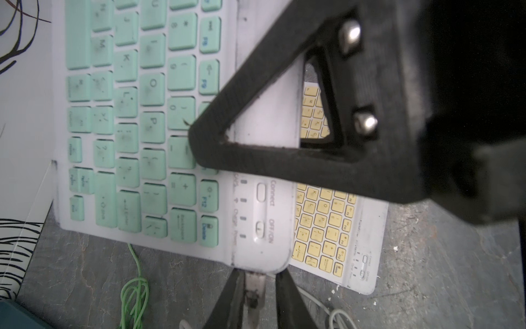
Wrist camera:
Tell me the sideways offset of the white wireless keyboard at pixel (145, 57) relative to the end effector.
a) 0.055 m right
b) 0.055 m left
b)
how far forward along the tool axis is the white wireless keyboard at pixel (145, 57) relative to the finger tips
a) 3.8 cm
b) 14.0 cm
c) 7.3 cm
a)
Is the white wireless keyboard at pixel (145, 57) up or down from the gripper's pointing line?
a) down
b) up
b)
